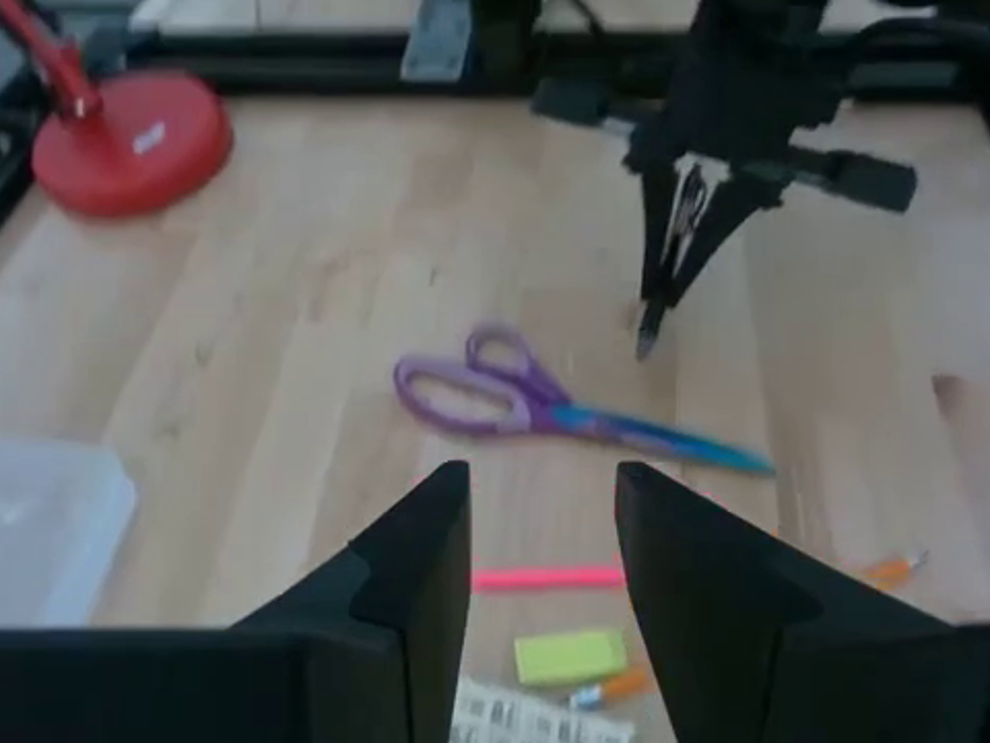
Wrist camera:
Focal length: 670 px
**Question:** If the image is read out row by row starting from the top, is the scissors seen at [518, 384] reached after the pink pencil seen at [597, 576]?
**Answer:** no

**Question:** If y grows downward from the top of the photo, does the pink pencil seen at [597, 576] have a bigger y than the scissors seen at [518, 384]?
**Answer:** yes

